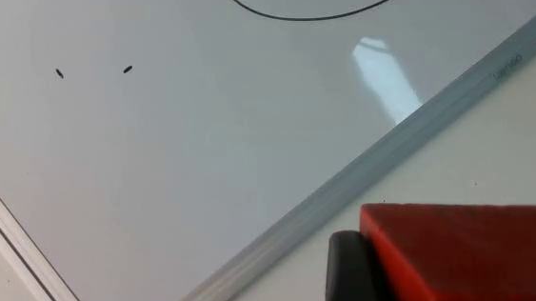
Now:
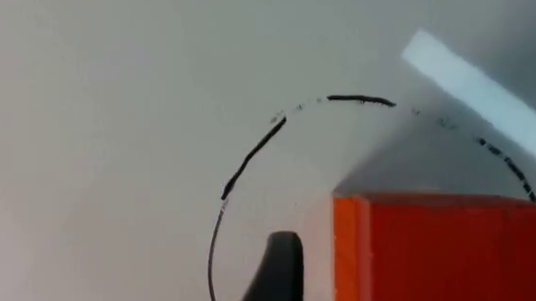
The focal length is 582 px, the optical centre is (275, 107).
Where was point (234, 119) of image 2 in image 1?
out of view
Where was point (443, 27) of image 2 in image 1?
out of view
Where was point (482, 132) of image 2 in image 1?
out of view
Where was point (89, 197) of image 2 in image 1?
out of view
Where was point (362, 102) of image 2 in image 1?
out of view
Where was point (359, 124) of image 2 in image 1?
out of view
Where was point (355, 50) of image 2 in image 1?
out of view
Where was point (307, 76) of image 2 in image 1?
out of view
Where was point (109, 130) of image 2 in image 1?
out of view
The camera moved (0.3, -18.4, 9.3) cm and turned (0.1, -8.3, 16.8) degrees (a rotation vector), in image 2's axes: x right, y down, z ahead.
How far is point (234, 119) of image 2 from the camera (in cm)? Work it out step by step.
Same point in image 1: out of view, so can't triangulate
Depth ≈ 26.3 cm
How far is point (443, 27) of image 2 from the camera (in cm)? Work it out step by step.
Same point in image 1: out of view, so can't triangulate
Depth ≈ 25.7 cm
